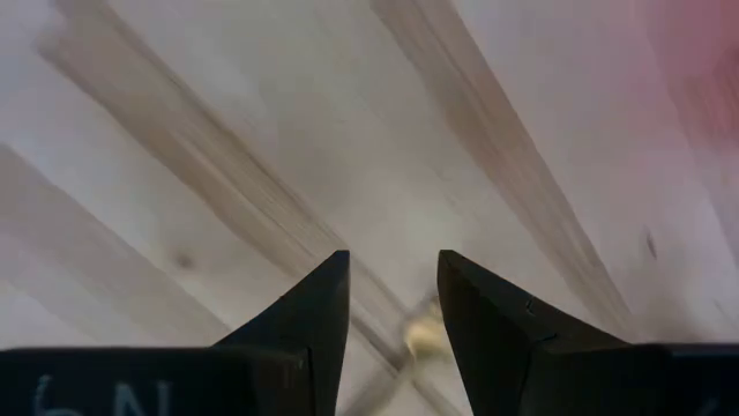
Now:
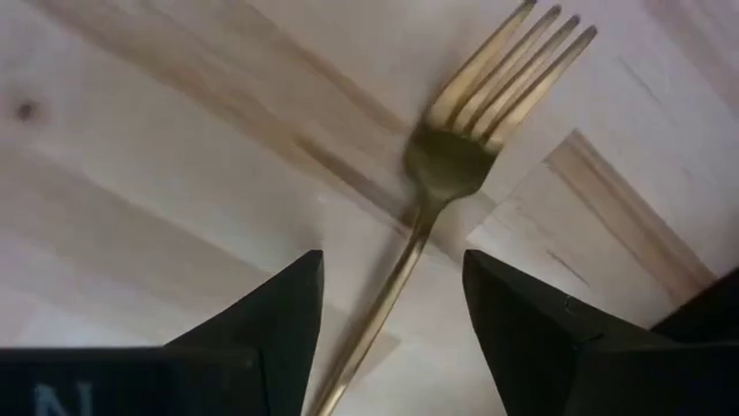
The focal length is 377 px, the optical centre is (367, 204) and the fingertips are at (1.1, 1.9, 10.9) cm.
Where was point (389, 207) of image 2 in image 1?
[384, 351]
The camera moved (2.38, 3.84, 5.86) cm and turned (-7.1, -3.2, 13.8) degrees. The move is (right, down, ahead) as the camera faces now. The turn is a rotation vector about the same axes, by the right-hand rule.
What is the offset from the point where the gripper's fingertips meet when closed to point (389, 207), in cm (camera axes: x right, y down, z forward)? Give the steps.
Same point in image 1: (384, 351)
Lens distortion: small
Without the rotation = (384, 351) rotated by (7.1, 3.2, -13.8) degrees = (432, 290)
Disparity in y = 290 - 207 = 83 px
Pixels from centre = 290 - 204 = 86 px
Depth = (focal length · move down - pixels from centre · move ahead) / disparity = (377 · 3.84 - 86 · 5.86) / 83 = (1447.68 - 503.96) / 83 = 943.72 / 83 = 11.4 cm
Right of the camera = (x - centre x) · depth / focal length = (389 - 367) · 11.4 / 377 = 0.7 cm
Down from the camera = (y - centre y) · depth / focal length = (207 - 204) · 11.4 / 377 = 0.1 cm
From the fingertips = (right, down, depth) - fingertips = (0.7, 0.1, 11.4) - (1.1, 1.9, 10.9) = (-0.4, -1.8, 0.5) cm
Between the fingers? maybe
